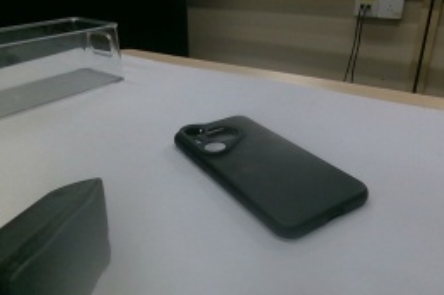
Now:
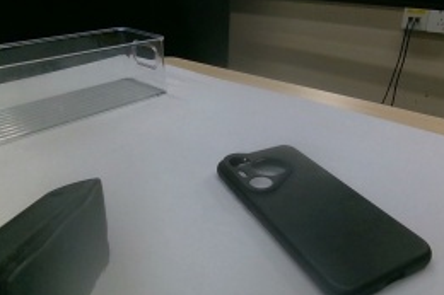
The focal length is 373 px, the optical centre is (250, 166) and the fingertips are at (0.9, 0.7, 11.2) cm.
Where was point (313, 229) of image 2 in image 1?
[262, 180]
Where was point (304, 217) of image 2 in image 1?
[254, 171]
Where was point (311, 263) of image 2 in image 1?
[260, 207]
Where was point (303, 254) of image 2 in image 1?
[253, 201]
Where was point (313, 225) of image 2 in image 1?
[262, 177]
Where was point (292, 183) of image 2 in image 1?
[244, 145]
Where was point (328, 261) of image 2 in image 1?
[276, 204]
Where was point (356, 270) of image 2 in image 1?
[300, 209]
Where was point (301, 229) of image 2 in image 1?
[251, 181]
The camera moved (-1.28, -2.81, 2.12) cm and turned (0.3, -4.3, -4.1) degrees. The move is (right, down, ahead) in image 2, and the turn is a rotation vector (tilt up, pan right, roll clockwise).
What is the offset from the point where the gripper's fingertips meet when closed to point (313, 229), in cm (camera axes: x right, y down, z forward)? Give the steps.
Same point in image 1: (262, 180)
Lens distortion: small
Corrected for the turn = (262, 180) rotated by (-0.3, 4.3, 4.1) degrees = (289, 184)
Parallax in y = 184 - 229 = -45 px
Pixels from centre = 184 - 166 = 18 px
Depth = (focal length * move down - pixels from centre * move ahead) / parallax = (373 * (-2.81) - 18 * 2.12) / (-45) = (-1048.13 - 38.16) / (-45) = -1086.29 / (-45) = 24.1 cm
Right of the camera = (x - centre x) * depth / focal length = (313 - 250) * 24.1 / 373 = 4.1 cm
Down from the camera = (y - centre y) * depth / focal length = (229 - 166) * 24.1 / 373 = 4.1 cm
Offset = (right, down, depth) - fingertips = (4.1, 4.1, 24.1) - (0.9, 0.7, 11.2) = (3.2, 3.4, 12.9) cm
If I closed now, would that point be between the fingertips? no
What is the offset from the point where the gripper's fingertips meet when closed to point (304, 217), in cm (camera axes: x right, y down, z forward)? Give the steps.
Same point in image 1: (254, 171)
Lens distortion: small
Corrected for the turn = (254, 171) rotated by (-0.3, 4.3, 4.1) degrees = (282, 174)
Parallax in y = 174 - 217 = -43 px
Pixels from centre = 174 - 166 = 8 px
Depth = (focal length * move down - pixels from centre * move ahead) / parallax = (373 * (-2.81) - 8 * 2.12) / (-43) = (-1048.13 - 16.96) / (-43) = -1065.09 / (-43) = 24.8 cm
Right of the camera = (x - centre x) * depth / focal length = (304 - 250) * 24.8 / 373 = 3.6 cm
Down from the camera = (y - centre y) * depth / focal length = (217 - 166) * 24.8 / 373 = 3.4 cm
Offset = (right, down, depth) - fingertips = (3.6, 3.4, 24.8) - (0.9, 0.7, 11.2) = (2.7, 2.7, 13.6) cm
If I closed now, would that point be between the fingertips? no
